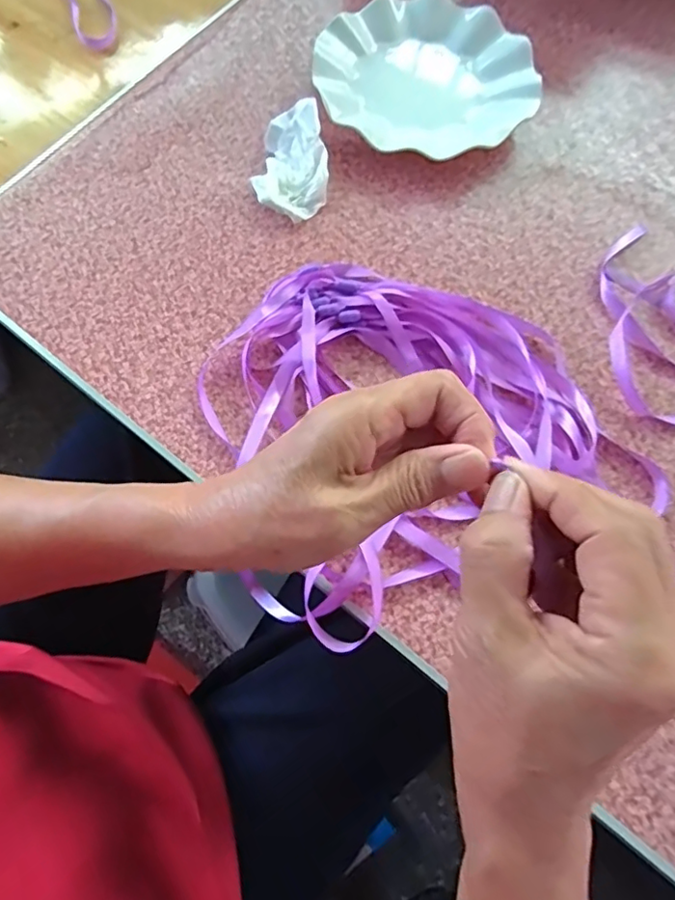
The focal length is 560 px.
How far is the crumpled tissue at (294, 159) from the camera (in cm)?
45.7
